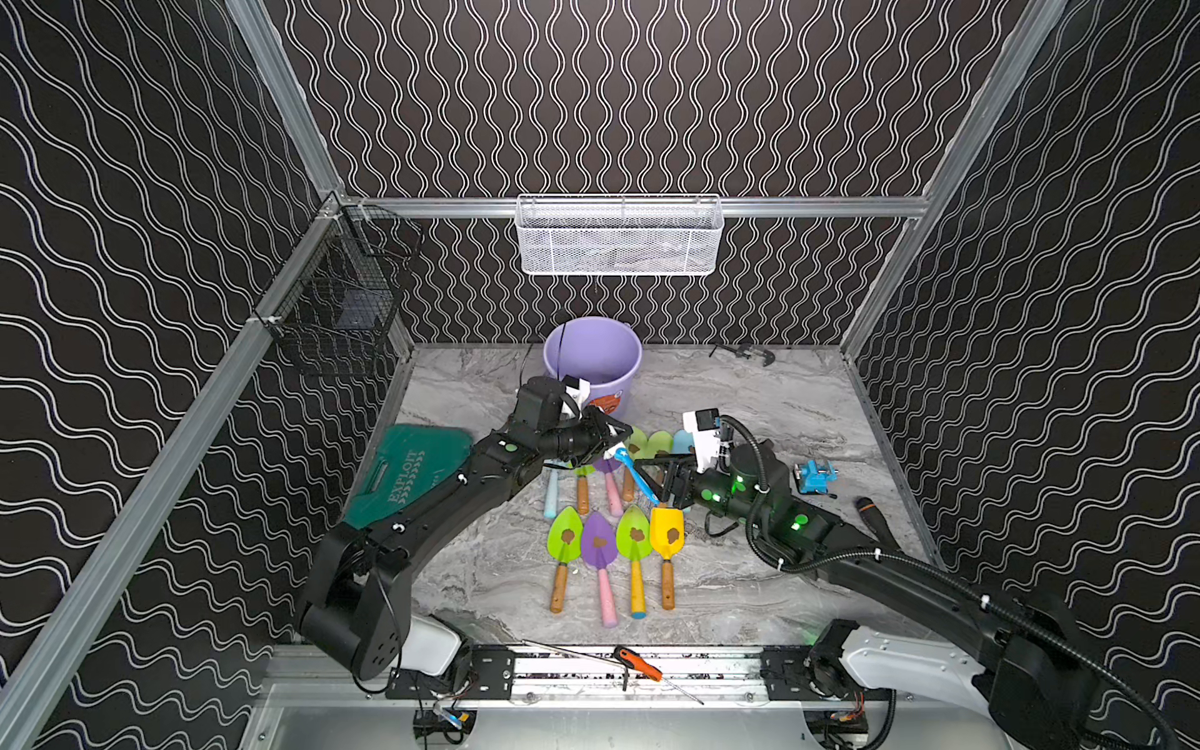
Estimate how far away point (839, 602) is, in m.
0.841
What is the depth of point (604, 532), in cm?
90.7
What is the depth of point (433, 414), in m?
1.095
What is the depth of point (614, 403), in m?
1.004
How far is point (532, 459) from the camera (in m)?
0.631
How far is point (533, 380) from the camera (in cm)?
67.0
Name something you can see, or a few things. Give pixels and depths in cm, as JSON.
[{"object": "lime front trowel wooden handle", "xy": [565, 535], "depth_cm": 90.5}, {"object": "black orange screwdriver handle", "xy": [869, 515], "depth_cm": 90.9}, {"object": "green plastic tool case", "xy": [408, 451], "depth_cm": 96.9}, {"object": "small blue clamp tool", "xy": [815, 474], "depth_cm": 92.8}, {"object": "lime front trowel yellow handle", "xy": [633, 533], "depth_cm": 90.7}]
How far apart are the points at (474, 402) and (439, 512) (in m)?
0.633
